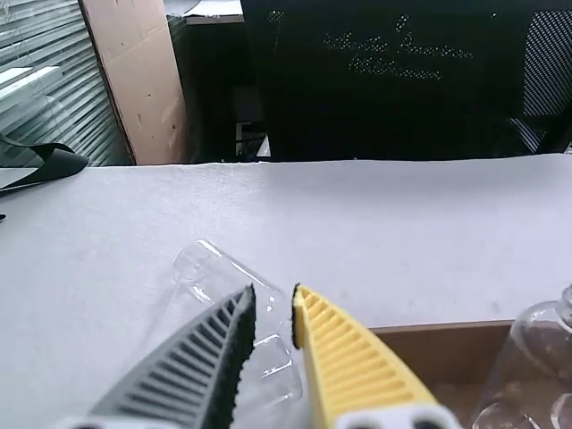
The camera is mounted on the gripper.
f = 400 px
I need to know which is nearer the camera, the point at [532, 206] or the point at [368, 155].
Answer:
the point at [532, 206]
What distance is there between the point at [532, 206] and the point at [87, 341]?
Answer:
about 15.5 in
Say how much deeper the point at [547, 164] sits than the point at [338, 323].
Answer:
about 12.8 in
what depth is the point at [293, 181] at
Answer:
about 17.0 in
Let me know the depth of the point at [33, 376].
Answer:
about 10.1 in
